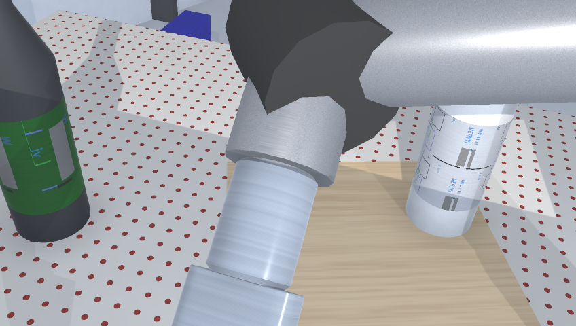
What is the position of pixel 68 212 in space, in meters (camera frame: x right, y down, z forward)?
(-0.223, 0.050, 0.539)

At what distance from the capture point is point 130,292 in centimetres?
50.5

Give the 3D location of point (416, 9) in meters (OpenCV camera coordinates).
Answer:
(0.063, -0.075, 0.261)

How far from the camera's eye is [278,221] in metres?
0.265

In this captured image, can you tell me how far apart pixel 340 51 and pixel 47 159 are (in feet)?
1.125

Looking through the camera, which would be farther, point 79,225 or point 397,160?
point 397,160

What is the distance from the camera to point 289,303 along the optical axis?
0.846 ft

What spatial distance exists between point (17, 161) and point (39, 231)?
92 mm

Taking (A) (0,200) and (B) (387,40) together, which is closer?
(B) (387,40)

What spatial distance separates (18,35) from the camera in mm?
431

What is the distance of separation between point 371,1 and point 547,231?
17.75 inches

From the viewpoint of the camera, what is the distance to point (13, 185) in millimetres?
498

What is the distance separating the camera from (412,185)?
59.4cm

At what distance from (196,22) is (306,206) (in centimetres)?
178.7

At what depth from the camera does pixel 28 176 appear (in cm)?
49.1

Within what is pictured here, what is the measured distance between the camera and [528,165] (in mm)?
703

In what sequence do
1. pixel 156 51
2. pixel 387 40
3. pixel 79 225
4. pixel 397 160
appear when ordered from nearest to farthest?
pixel 387 40 < pixel 79 225 < pixel 397 160 < pixel 156 51

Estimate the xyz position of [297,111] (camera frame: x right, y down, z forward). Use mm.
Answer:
(5, -26, 267)

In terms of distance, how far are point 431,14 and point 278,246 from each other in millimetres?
136

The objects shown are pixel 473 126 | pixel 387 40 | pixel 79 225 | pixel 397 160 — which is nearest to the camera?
pixel 387 40

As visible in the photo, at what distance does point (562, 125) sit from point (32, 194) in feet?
2.334

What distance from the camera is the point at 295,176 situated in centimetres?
27.0

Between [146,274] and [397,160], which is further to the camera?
[397,160]
